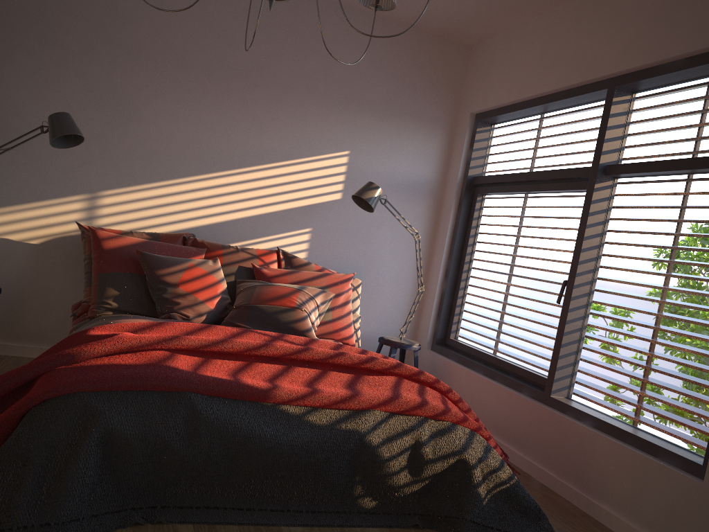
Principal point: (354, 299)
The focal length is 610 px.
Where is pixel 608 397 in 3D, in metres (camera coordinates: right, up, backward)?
(1.40, -0.54, -3.38)

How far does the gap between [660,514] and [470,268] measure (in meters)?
2.50

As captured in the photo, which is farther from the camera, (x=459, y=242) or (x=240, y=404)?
(x=459, y=242)

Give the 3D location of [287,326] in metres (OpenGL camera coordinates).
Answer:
(-0.40, -0.16, -3.65)

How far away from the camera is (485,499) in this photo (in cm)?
268

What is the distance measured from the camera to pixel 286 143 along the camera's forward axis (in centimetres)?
462

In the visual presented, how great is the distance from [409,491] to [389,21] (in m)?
3.65

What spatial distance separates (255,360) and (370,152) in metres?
2.59

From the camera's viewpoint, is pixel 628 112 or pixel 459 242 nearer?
pixel 628 112

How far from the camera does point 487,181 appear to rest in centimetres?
472

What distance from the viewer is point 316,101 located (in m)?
4.65

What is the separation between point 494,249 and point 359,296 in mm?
1081

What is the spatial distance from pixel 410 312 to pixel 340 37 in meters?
2.16

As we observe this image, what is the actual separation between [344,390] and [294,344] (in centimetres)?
48

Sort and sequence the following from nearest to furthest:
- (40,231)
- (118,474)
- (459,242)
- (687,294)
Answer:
(118,474), (687,294), (40,231), (459,242)

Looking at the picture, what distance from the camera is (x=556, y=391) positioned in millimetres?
3650

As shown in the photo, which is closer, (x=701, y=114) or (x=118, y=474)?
(x=118, y=474)

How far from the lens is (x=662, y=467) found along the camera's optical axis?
9.18ft

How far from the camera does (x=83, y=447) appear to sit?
2137mm

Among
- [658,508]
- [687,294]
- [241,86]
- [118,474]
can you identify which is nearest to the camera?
[118,474]

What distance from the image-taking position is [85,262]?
3961mm

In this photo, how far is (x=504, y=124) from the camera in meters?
4.73

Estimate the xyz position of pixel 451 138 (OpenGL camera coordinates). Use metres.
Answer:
(0.81, 1.33, -5.08)
